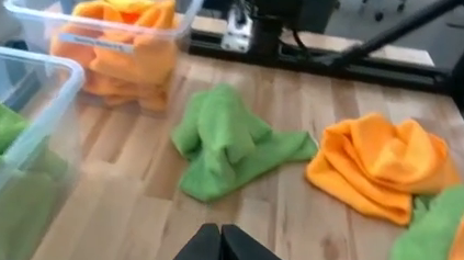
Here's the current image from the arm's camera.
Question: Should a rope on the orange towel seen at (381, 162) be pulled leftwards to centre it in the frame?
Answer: Yes

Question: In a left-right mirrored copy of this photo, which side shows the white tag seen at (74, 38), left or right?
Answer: Right

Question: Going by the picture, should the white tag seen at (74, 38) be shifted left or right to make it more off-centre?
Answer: Left

